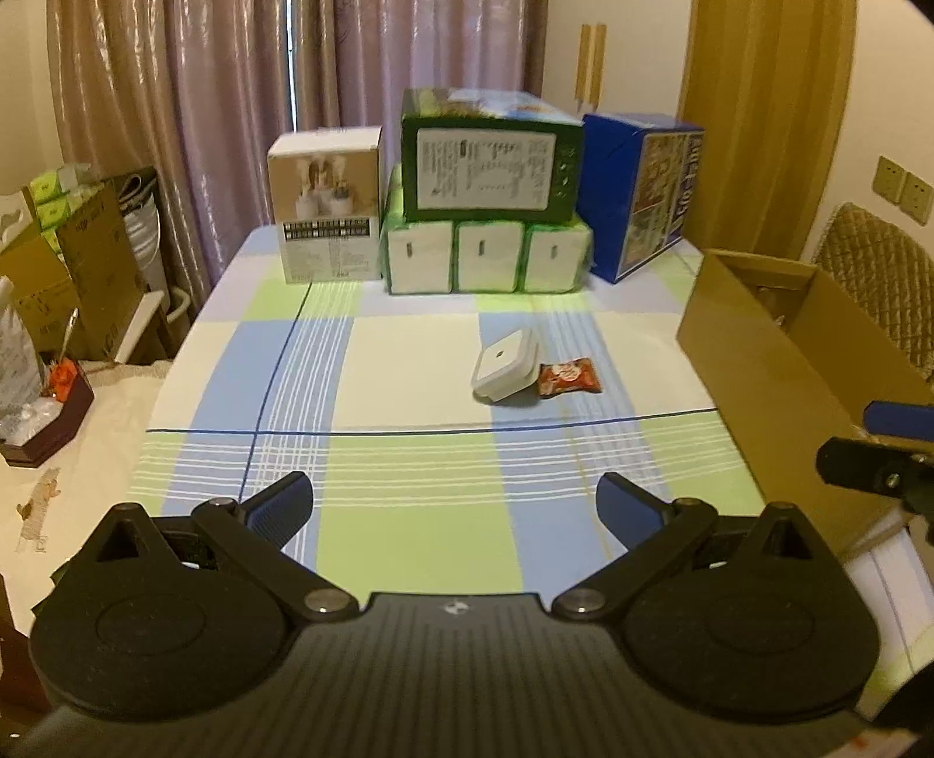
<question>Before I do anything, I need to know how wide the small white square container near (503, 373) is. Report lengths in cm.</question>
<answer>7.2 cm</answer>
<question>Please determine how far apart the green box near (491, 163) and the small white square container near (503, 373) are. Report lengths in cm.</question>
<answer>23.7 cm</answer>
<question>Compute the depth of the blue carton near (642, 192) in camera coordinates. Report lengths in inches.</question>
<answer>20.0 in</answer>
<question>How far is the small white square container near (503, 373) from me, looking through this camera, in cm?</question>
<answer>38.4 cm</answer>
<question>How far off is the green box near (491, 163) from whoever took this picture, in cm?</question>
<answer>44.1 cm</answer>
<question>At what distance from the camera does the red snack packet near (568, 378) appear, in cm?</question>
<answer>42.0 cm</answer>
